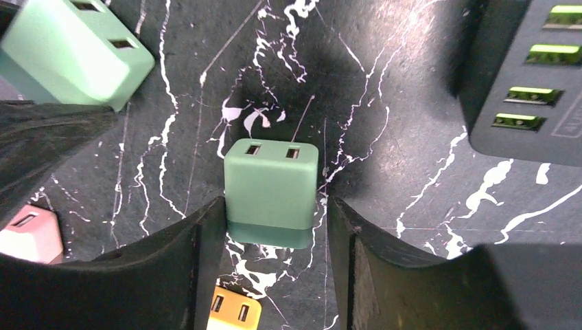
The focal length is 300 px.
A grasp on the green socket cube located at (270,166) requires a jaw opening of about 4.0 cm.
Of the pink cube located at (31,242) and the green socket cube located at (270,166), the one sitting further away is the pink cube.
